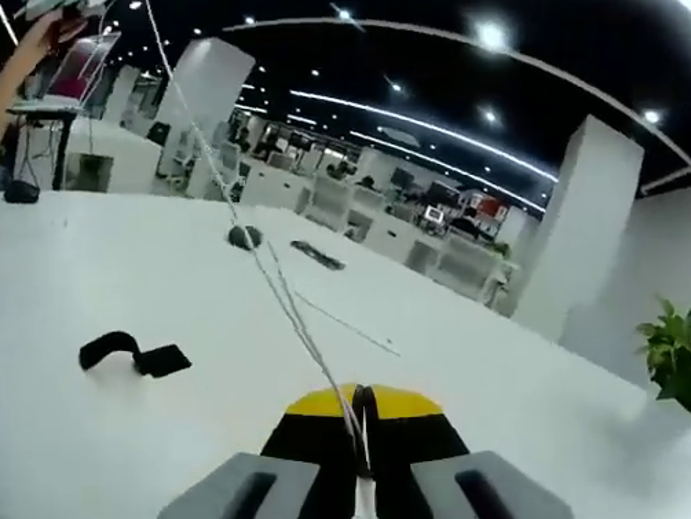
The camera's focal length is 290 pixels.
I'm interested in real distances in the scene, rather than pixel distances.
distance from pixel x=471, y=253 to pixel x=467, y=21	2.0 m.
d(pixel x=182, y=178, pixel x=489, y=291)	4.0 m.
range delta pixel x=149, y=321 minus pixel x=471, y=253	-1.7 m.
